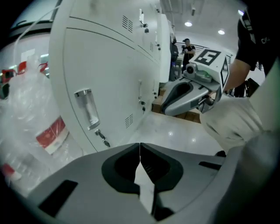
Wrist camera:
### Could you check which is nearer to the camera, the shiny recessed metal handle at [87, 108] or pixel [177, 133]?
The shiny recessed metal handle at [87, 108].

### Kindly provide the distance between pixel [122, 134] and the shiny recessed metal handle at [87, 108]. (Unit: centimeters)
Approx. 25.4 centimeters.

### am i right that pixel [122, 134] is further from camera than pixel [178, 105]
Yes.

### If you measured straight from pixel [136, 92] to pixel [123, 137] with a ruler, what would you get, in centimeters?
Approx. 28.5 centimeters.

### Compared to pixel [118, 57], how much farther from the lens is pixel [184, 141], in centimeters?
Approx. 23.2 centimeters.

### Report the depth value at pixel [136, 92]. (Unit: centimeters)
Approx. 38.3 centimeters.

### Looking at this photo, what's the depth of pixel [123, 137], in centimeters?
Approx. 38.6 centimeters.

